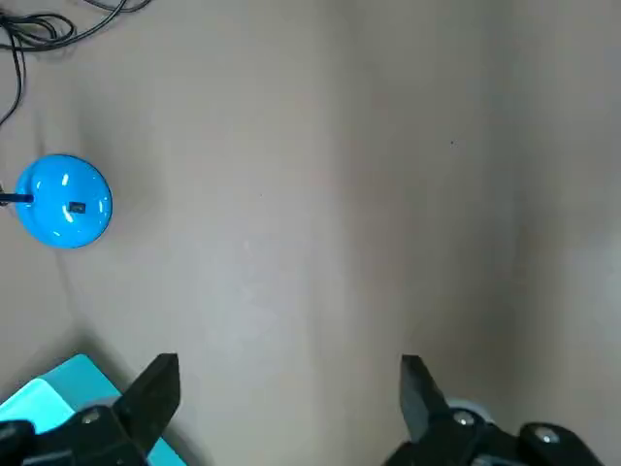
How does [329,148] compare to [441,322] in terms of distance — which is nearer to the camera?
[329,148]

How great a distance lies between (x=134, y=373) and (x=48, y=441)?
592mm

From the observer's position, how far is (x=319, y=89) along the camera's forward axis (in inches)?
21.83

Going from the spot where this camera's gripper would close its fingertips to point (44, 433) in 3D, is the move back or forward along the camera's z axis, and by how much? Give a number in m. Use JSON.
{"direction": "back", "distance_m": 0.056}

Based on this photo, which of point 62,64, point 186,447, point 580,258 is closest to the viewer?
point 62,64

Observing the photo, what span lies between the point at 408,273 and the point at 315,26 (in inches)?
15.50

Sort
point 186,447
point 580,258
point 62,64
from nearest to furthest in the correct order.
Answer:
point 62,64 → point 580,258 → point 186,447

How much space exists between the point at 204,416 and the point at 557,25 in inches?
32.15

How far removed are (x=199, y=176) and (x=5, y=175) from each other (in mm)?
297

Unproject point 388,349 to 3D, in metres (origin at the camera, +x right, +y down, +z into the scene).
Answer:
(0.125, 0.182, 0.613)

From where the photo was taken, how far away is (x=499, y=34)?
0.546 m

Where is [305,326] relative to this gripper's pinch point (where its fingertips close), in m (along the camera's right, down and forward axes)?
(-0.003, 0.091, 0.450)

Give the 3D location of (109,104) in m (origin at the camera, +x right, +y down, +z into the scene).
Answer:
(-0.302, -0.199, 0.555)

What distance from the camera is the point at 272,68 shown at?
55.0cm

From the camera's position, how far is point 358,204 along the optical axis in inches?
22.80

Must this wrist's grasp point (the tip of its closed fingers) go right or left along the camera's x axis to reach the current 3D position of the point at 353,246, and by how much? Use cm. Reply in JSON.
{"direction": "right", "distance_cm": 7.3}

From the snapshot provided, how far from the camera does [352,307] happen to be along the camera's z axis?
0.602 m

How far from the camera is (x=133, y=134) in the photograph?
22.10 inches

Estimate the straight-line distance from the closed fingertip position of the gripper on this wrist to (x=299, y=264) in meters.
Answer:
0.436

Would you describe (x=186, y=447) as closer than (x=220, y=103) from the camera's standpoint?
No

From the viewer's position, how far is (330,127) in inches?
22.14

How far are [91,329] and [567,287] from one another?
2.527 ft

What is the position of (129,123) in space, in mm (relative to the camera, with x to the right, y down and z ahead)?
(-273, -172, 559)

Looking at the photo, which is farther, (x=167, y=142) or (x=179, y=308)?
(x=179, y=308)

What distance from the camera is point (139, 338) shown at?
608mm

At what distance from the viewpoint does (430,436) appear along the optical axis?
0.293 feet

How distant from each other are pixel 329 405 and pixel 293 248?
27.3 centimetres
